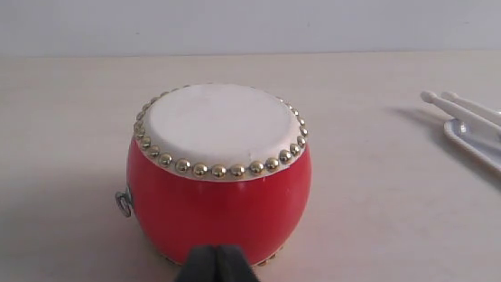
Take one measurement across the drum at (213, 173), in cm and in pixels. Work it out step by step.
True size ≈ 13.2 cm
Endpoints: (126, 171), (310, 176)
Size in the image = √((310 - 126)² + (176 - 171)²) = 184 px
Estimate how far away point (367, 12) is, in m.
0.660
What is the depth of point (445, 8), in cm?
66.7
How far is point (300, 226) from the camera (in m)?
0.381
